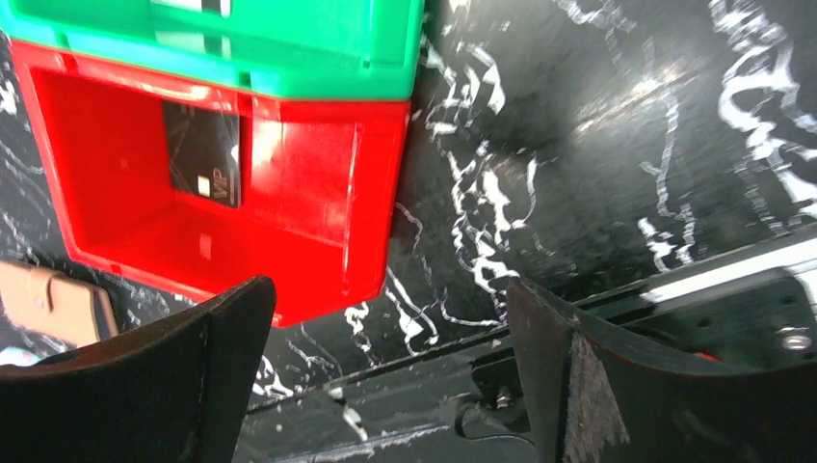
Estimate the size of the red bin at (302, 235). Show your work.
Physical size ≈ 18.3 cm
Opposite edges: (44, 167), (389, 221)
Size in the image = √((389 - 44)² + (221 - 167)²) = 349 px
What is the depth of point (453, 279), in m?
0.276
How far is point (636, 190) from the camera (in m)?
0.223
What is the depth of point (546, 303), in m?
0.111
